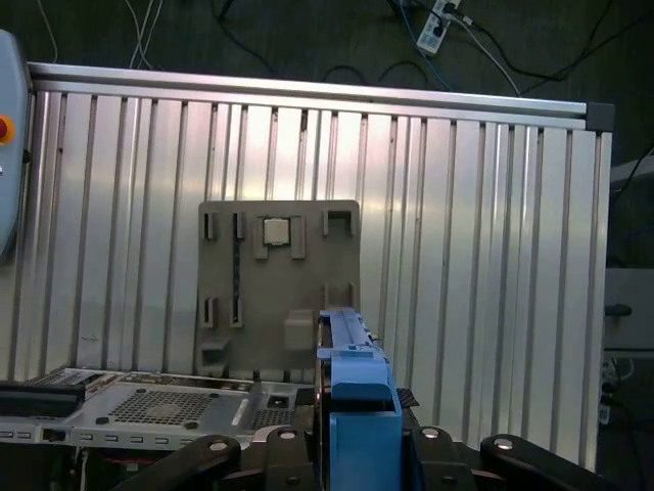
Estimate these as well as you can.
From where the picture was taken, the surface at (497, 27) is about 1403 millimeters away.
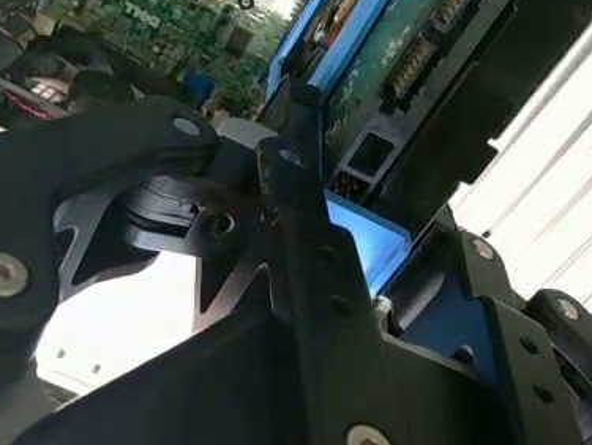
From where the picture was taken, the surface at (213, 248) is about 113 millimeters away.
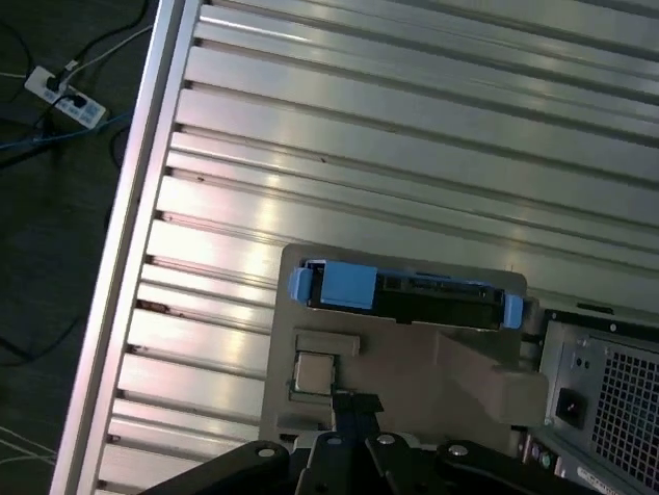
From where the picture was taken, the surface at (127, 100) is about 1200 millimeters away.
